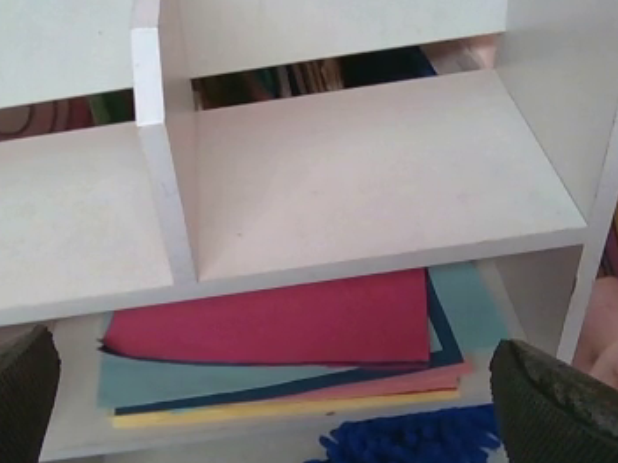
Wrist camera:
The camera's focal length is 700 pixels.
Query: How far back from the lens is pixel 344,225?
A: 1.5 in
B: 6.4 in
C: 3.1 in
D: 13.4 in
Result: D
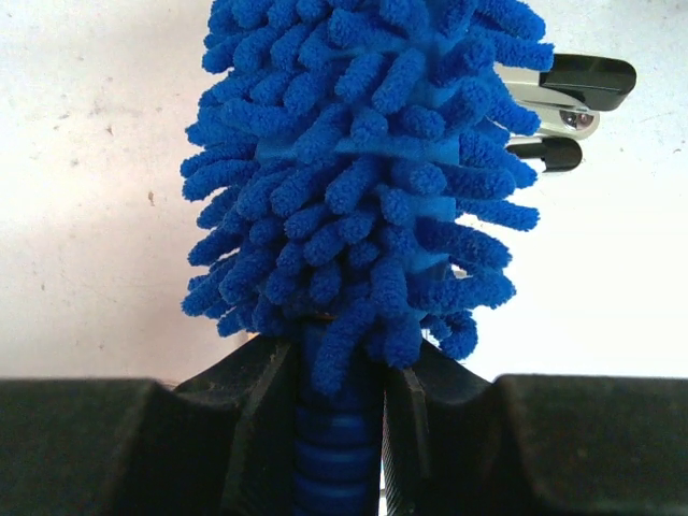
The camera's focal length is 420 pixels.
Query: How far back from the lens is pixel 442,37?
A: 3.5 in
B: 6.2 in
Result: A
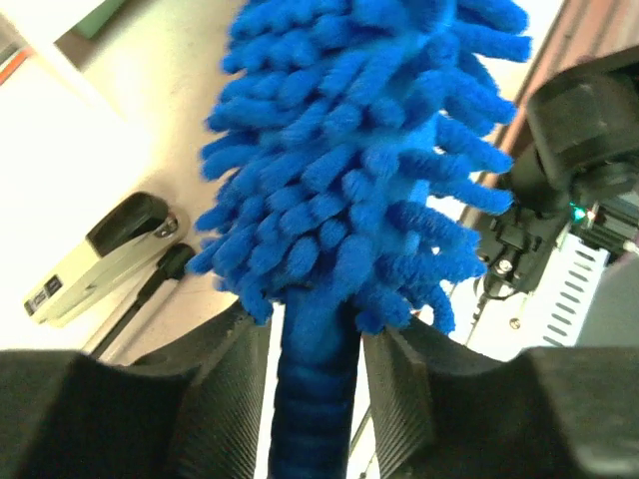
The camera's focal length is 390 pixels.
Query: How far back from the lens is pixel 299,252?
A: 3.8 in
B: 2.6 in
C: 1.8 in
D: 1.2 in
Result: A
